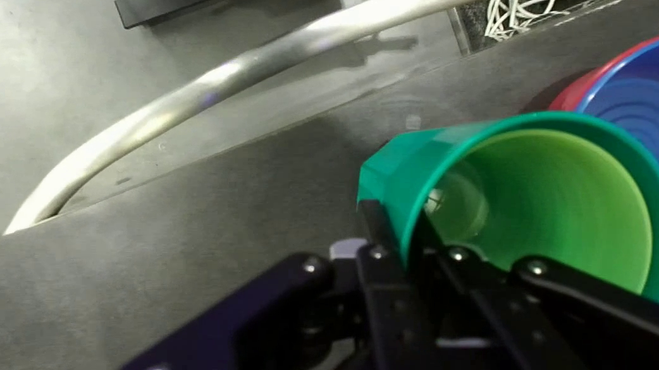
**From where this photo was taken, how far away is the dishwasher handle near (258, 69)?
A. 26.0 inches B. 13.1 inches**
B.

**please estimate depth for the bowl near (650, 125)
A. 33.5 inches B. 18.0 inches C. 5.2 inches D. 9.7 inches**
D.

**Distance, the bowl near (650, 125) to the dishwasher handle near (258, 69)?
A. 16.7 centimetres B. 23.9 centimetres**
B.

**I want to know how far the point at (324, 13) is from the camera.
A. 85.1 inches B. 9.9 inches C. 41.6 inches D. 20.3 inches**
C.

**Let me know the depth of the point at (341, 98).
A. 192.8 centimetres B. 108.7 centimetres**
B.

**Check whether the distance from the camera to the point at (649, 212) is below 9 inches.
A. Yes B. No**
A.

